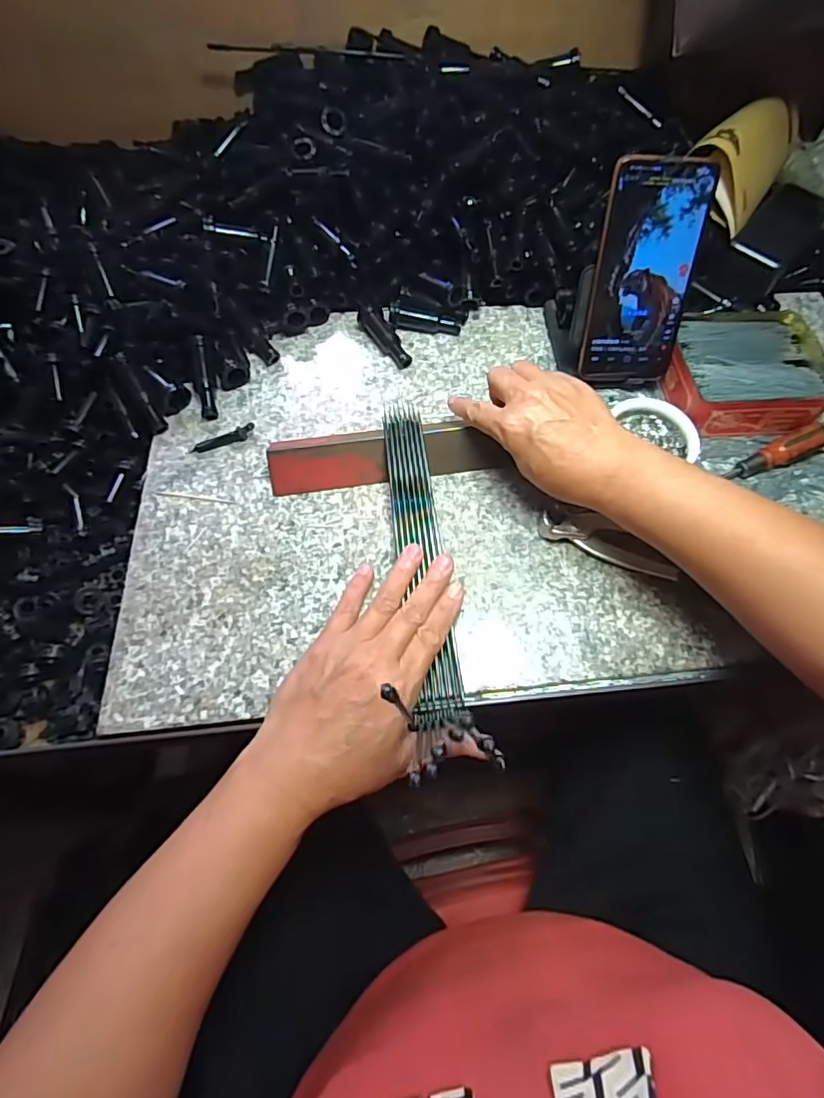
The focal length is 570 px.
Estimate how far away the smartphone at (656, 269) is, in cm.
43.9
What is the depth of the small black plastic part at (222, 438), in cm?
45.0
